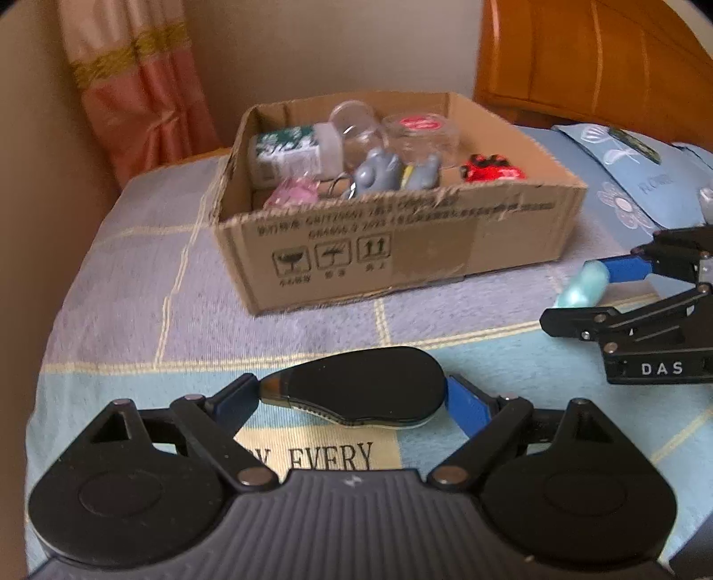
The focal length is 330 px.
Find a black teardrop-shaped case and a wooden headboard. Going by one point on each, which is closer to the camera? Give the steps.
Black teardrop-shaped case: at (395, 385), depth ≈ 13.9 cm
Wooden headboard: at (560, 59), depth ≈ 55.6 cm
Depths: 13.9 < 55.6
Closer: black teardrop-shaped case
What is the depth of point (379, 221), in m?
0.178
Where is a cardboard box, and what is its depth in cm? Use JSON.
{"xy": [333, 250], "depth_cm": 18.7}
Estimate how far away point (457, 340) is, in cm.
20.3
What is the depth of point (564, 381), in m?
0.179
